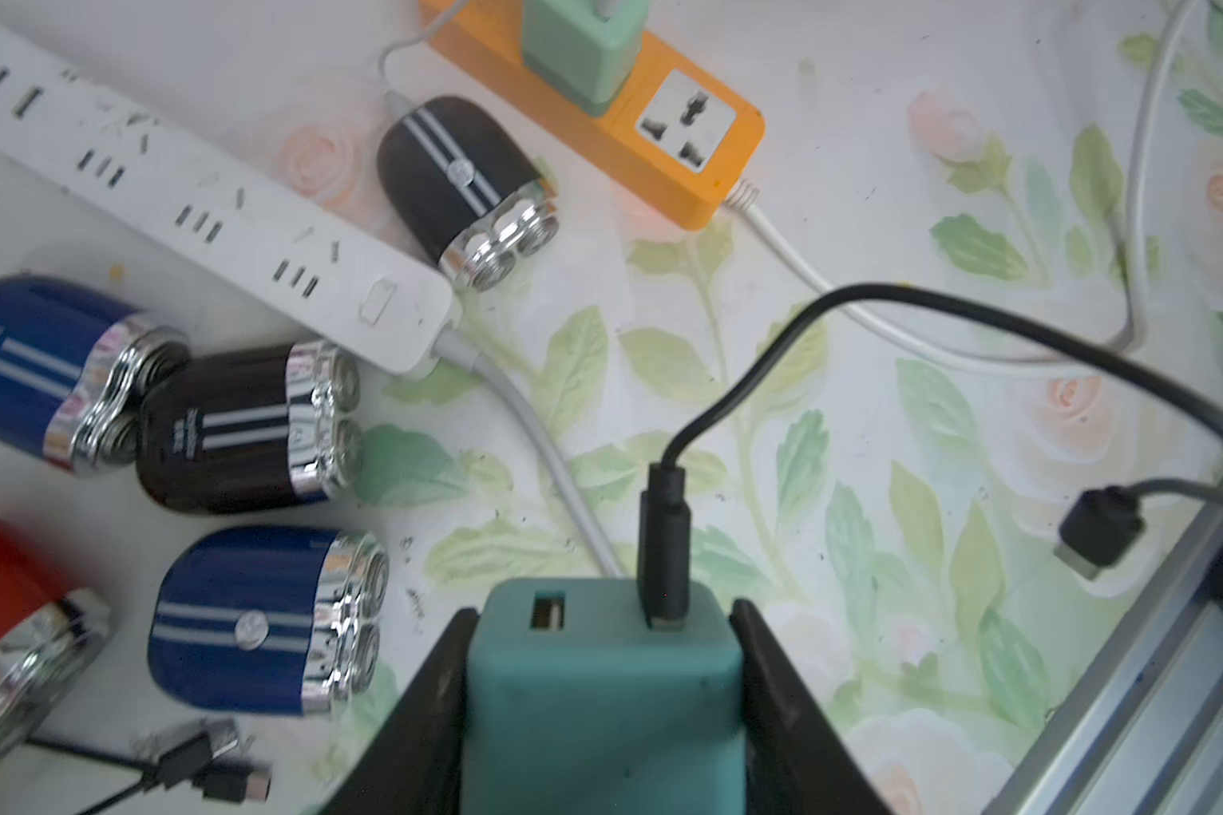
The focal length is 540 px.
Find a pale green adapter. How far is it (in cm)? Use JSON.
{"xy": [577, 28], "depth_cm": 18.1}
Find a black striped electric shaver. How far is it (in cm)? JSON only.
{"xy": [465, 178], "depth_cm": 20.9}
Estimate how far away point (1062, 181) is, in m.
0.282
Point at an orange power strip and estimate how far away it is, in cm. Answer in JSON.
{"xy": [607, 136], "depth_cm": 22.4}
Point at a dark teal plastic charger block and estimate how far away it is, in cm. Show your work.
Location: (603, 718)
Opposite edges: (467, 704), (740, 704)
Size in the image = 740 - 467 = 273 px
Real size: about 3.8 cm
Depth = focal length * real size / size in the image = 540 * 3.8 / 273 = 7.5 cm
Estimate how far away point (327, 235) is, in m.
0.207
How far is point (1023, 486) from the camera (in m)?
0.249
